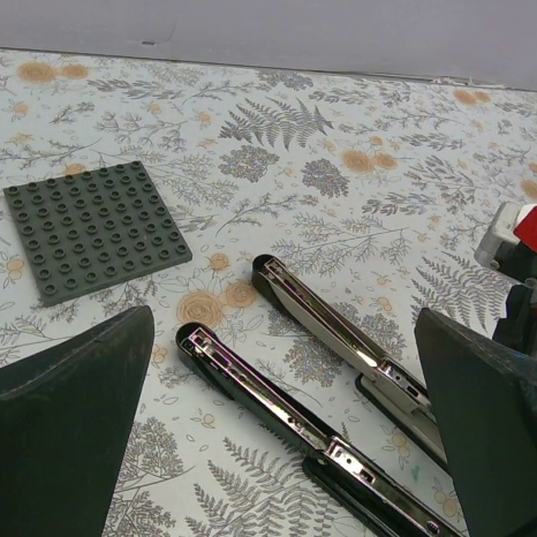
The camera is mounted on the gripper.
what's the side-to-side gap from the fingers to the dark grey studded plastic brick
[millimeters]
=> left by 170 millimeters
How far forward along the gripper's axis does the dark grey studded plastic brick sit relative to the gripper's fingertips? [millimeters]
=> 195 millimeters
